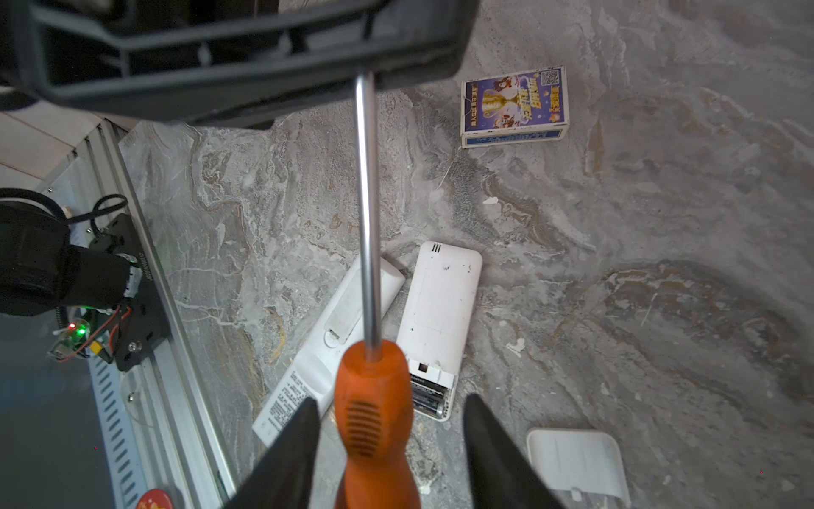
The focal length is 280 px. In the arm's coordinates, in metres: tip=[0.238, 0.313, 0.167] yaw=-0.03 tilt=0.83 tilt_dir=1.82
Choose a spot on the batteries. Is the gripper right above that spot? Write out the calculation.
Batteries: at (425, 399)
Going straight down, the gripper lands at: (384, 413)
Error right in the picture ≈ -0.010 m (measured parallel to the ground, though from here the point appears right of the landing spot)
Error up in the picture ≈ -0.015 m (measured parallel to the ground, though from here the point appears above the landing spot)
Picture right, in the arm's axes = (cos(yaw), sin(yaw)) = (cos(-0.03), sin(-0.03)) = (1.000, -0.030)
Picture up, in the arm's axes = (-sin(yaw), cos(yaw)) = (0.030, 1.000)
Move = error right · picture right + error up · picture up = -0.010 · (1.000, -0.030) + (-0.015) · (0.030, 1.000) = (-0.010, -0.015) m
New position = tip + move = (0.238, 0.313) + (-0.010, -0.015) = (0.228, 0.298) m
Distance to move = √((-0.010)² + (-0.015)²) = 0.018 m
Lined up (within 0.02 m)? 0.018 < 0.02, so yes
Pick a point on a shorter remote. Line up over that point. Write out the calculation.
Shorter remote: at (441, 303)
Going straight down, the gripper lands at: (384, 413)
Error right in the picture ≈ 0.007 m
Error up in the picture ≈ 0.052 m
Picture right, in the arm's axes = (cos(yaw), sin(yaw)) = (cos(-0.03), sin(-0.03)) = (1.000, -0.030)
Picture up, in the arm's axes = (-sin(yaw), cos(yaw)) = (0.030, 1.000)
Move = error right · picture right + error up · picture up = 0.007 · (1.000, -0.030) + 0.052 · (0.030, 1.000) = (0.009, 0.052) m
New position = tip + move = (0.238, 0.313) + (0.009, 0.052) = (0.247, 0.365) m
Distance to move = √(0.009² + 0.052²) = 0.053 m
Already lined up (within 0.02 m)? 0.053 ≥ 0.02, so no
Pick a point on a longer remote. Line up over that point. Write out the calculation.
Longer remote: at (327, 334)
Going straight down, the gripper lands at: (384, 413)
Error right in the picture ≈ -0.093 m
Error up in the picture ≈ 0.032 m
Picture right, in the arm's axes = (cos(yaw), sin(yaw)) = (cos(-0.03), sin(-0.03)) = (1.000, -0.030)
Picture up, in the arm's axes = (-sin(yaw), cos(yaw)) = (0.030, 1.000)
Move = error right · picture right + error up · picture up = -0.093 · (1.000, -0.030) + 0.032 · (0.030, 1.000) = (-0.092, 0.035) m
New position = tip + move = (0.238, 0.313) + (-0.092, 0.035) = (0.146, 0.348) m
Distance to move = √((-0.092)² + 0.035²) = 0.098 m
Already lined up (within 0.02 m)? 0.098 ≥ 0.02, so no
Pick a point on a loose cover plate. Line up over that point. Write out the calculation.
Loose cover plate: at (576, 462)
Going straight down, the gripper lands at: (384, 413)
Error right in the picture ≈ 0.092 m
Error up in the picture ≈ -0.050 m
Picture right, in the arm's axes = (cos(yaw), sin(yaw)) = (cos(-0.03), sin(-0.03)) = (1.000, -0.030)
Picture up, in the arm's axes = (-sin(yaw), cos(yaw)) = (0.030, 1.000)
Move = error right · picture right + error up · picture up = 0.092 · (1.000, -0.030) + (-0.050) · (0.030, 1.000) = (0.090, -0.053) m
New position = tip + move = (0.238, 0.313) + (0.090, -0.053) = (0.328, 0.260) m
Distance to move = √(0.090² + (-0.053)²) = 0.104 m
Already lined up (within 0.02 m)? 0.104 ≥ 0.02, so no
